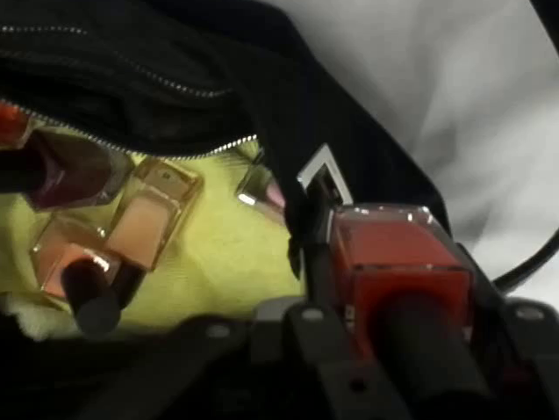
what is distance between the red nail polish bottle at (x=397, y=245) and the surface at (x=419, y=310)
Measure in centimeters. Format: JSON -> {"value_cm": 2.1}
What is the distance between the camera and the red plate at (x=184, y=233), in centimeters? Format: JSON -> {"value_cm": null}
